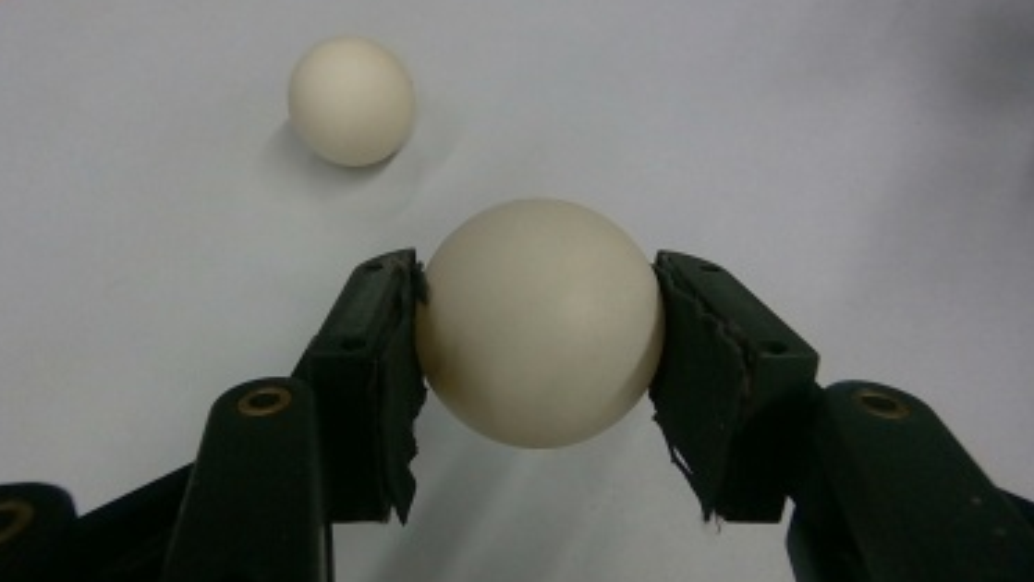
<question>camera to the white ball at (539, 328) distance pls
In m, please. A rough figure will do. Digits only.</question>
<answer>0.07</answer>
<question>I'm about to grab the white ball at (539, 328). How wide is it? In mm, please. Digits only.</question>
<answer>33</answer>
